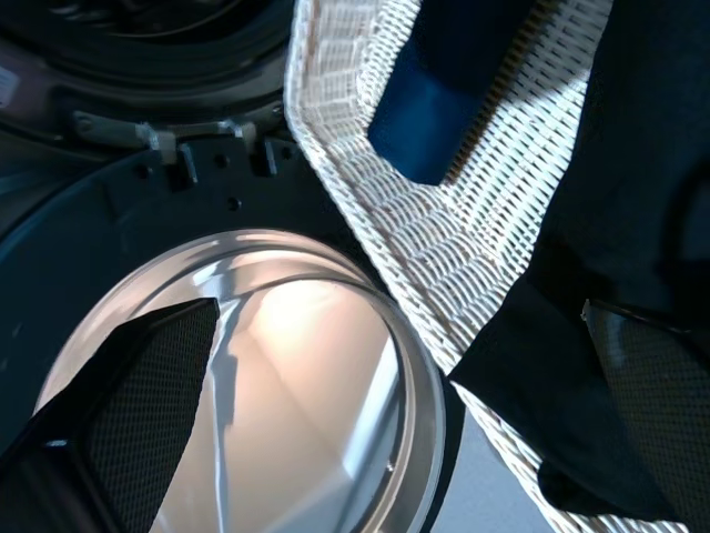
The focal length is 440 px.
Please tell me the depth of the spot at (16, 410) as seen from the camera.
approx. 9.1 inches
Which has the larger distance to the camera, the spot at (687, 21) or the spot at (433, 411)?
the spot at (433, 411)
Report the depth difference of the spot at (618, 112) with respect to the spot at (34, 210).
approx. -3.7 inches
